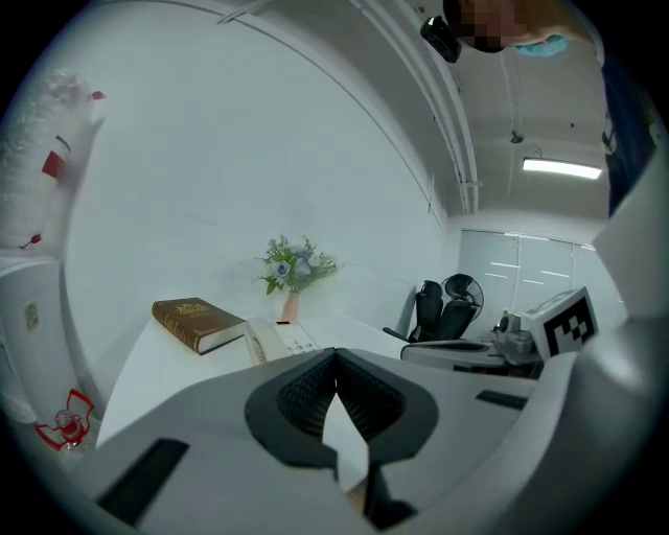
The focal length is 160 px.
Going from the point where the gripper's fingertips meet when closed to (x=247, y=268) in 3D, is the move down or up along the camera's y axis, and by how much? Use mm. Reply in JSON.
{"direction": "up", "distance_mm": 55}

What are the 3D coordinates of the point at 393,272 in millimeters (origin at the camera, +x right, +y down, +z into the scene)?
(503, 31, 1284)

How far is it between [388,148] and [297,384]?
1.52 m

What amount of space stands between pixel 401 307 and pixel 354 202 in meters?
1.16

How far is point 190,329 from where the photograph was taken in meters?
0.26

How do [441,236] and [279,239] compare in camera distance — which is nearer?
[279,239]

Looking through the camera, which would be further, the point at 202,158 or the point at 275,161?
the point at 275,161

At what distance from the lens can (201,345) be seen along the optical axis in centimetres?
25.1

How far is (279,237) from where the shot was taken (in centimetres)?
48.3

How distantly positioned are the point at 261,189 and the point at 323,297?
22.63 inches

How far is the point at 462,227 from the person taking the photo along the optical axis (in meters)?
2.40

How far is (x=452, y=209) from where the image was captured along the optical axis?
257.3 cm

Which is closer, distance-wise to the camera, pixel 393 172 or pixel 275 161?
pixel 275 161

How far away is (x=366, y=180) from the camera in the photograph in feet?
3.05

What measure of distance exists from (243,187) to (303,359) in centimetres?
62.2

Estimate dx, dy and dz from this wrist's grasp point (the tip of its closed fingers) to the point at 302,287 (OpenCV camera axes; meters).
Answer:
(-0.126, 0.020, 0.475)

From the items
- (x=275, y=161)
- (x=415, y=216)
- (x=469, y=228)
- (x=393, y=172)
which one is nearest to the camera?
(x=275, y=161)

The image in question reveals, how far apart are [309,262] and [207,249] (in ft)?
1.17

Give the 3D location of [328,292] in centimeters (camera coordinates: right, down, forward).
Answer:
(-2.7, 12.6, 83.4)

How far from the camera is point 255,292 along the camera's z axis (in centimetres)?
58.0

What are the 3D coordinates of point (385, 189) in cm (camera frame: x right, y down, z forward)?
(38.4, -59.3, 108.4)

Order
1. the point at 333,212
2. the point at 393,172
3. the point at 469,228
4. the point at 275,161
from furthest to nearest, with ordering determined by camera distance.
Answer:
the point at 469,228
the point at 393,172
the point at 333,212
the point at 275,161

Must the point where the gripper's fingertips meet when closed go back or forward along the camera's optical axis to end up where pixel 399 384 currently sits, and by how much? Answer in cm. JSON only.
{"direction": "back", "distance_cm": 5.2}

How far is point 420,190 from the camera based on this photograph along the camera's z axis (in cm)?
157.4

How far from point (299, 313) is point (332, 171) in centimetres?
74.0

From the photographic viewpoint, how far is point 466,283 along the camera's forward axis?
946 mm

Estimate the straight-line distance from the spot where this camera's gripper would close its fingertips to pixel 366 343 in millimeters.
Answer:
539
